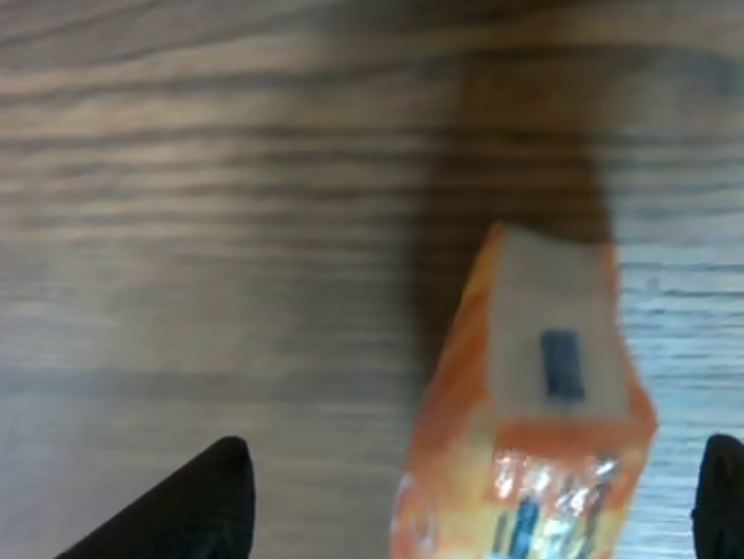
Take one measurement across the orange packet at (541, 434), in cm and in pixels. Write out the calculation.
Real span ~ 3.5 cm
Edges: (423, 400), (644, 464)
Span in pixels = sqrt((644 - 423)**2 + (464 - 400)**2) = 230 px
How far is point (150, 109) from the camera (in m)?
0.125
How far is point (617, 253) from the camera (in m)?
0.124
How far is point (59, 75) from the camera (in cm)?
12.5
